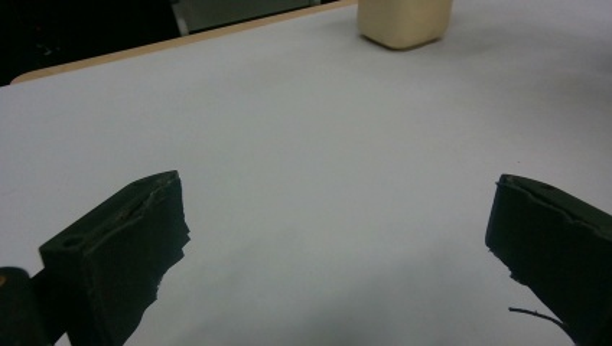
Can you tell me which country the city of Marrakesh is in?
Morocco
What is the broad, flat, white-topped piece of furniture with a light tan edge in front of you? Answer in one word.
Table
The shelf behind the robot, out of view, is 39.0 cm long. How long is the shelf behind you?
39.0 cm
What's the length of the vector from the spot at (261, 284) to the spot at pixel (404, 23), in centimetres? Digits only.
29.1
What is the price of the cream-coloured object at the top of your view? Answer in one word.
Unknown
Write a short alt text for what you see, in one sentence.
Two dark gripper fingers with ragged edges reach over a mostly empty white surface, with a cream-coloured object near the far edge.
